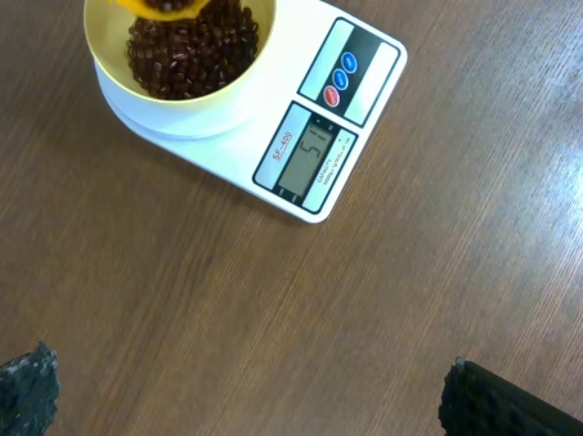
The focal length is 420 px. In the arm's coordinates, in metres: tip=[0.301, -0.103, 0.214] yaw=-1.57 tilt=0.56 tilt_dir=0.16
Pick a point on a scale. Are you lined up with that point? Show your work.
Scale: at (277, 140)
Where the gripper would land: (284, 306)
Offset right in the image ≈ -0.005 m
Offset up in the image ≈ 0.121 m
Image right, in the arm's axes = (cos(yaw), sin(yaw)) = (cos(-1.57), sin(-1.57)) = (0.001, -1.000)
Image up, in the arm's axes = (-sin(yaw), cos(yaw)) = (1.000, 0.001)
Move = offset right * image right + offset up * image up = -0.005 * (0.001, -1.000) + 0.121 * (1.000, 0.001) = (0.121, 0.005) m
New position = tip + move = (0.301, -0.103) + (0.121, 0.005) = (0.422, -0.098) m
Distance to move = sqrt(0.121^2 + 0.005^2) = 0.121 m
Lined up (within 0.02 m)? 0.121 >= 0.02, so no
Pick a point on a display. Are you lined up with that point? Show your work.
Display: at (312, 148)
Where the gripper would land: (284, 306)
Offset right in the image ≈ 0.021 m
Offset up in the image ≈ 0.116 m
Image right, in the arm's axes = (cos(yaw), sin(yaw)) = (cos(-1.57), sin(-1.57)) = (0.001, -1.000)
Image up, in the arm's axes = (-sin(yaw), cos(yaw)) = (1.000, 0.001)
Move = offset right * image right + offset up * image up = 0.021 * (0.001, -1.000) + 0.116 * (1.000, 0.001) = (0.116, -0.021) m
New position = tip + move = (0.301, -0.103) + (0.116, -0.021) = (0.417, -0.124) m
Distance to move = sqrt(0.116^2 + (-0.021)^2) = 0.118 m
Lined up (within 0.02 m)? 0.118 >= 0.02, so no
